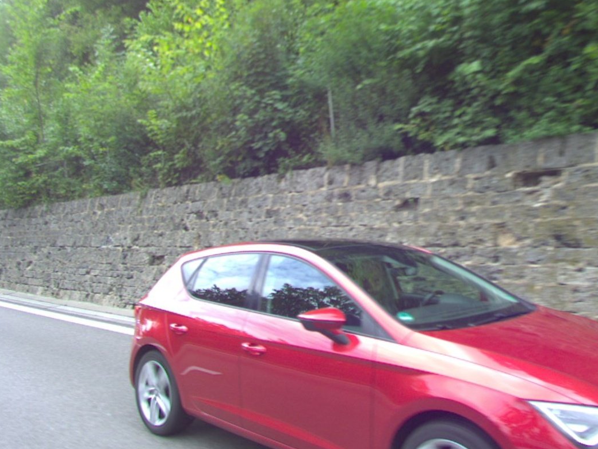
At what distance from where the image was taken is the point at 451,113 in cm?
698

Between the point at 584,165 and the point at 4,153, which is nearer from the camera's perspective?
the point at 584,165

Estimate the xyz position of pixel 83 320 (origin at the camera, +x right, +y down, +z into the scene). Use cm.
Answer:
(-408, 179, 1144)

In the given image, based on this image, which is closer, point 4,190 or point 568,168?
point 568,168

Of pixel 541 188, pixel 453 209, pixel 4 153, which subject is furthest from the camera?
pixel 4 153

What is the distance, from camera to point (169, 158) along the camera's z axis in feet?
41.5

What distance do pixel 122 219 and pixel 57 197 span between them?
389cm

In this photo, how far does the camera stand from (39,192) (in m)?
17.2

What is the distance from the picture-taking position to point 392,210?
7362mm

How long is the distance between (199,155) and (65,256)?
5416 millimetres

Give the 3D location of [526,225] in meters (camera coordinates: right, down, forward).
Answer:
(2.44, 0.01, 5.94)

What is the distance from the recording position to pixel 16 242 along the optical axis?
17.8m

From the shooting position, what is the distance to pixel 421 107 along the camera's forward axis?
7.13 meters

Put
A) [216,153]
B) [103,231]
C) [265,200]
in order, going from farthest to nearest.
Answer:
[103,231], [216,153], [265,200]

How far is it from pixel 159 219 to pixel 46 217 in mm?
6229

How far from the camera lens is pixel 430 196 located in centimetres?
696

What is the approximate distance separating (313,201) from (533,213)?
3.47 m

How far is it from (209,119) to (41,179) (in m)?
7.94

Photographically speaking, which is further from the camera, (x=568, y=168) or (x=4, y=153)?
(x=4, y=153)

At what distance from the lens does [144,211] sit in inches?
487

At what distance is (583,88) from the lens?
19.4 ft

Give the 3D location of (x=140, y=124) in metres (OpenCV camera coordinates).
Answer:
(-3.25, -2.03, 12.33)

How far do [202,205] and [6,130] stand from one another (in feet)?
34.9
